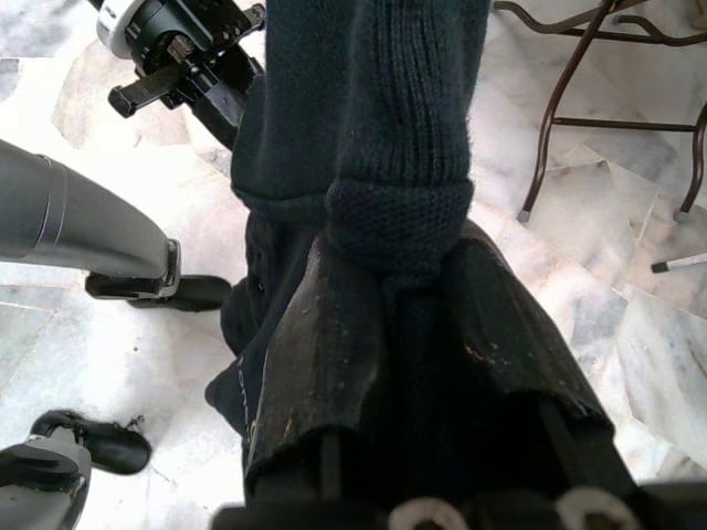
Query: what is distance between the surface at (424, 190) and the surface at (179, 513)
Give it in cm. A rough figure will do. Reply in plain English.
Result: Taking depth into account, the surface at (424, 190) and the surface at (179, 513) are 81 cm apart.
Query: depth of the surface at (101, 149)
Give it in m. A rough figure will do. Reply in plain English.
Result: The surface at (101, 149) is at a depth of 0.85 m.
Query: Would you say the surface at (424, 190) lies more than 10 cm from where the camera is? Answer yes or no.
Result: No
